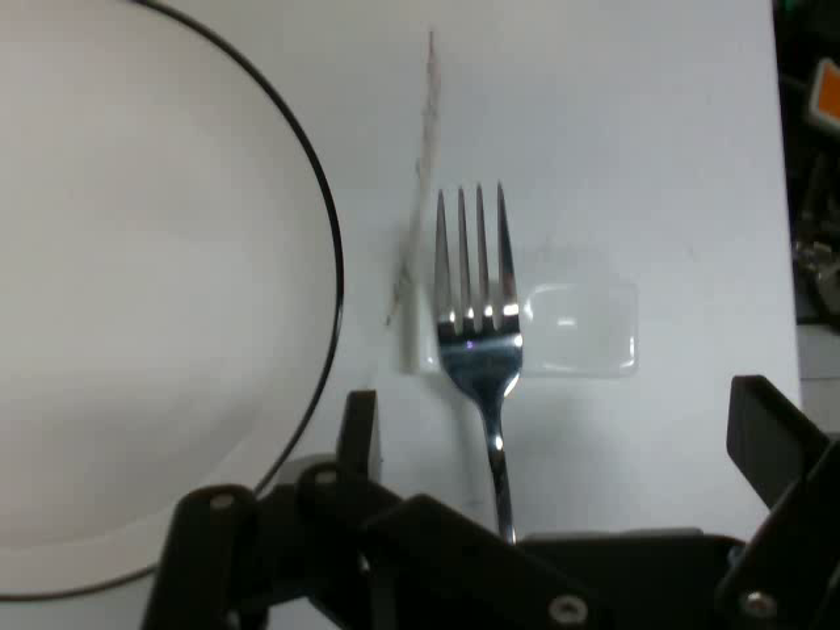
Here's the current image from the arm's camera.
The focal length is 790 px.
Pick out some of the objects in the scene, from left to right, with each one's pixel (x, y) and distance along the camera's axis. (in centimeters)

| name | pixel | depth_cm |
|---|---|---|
| white plate | [171, 281] | 26.8 |
| silver metal fork | [481, 340] | 25.4 |

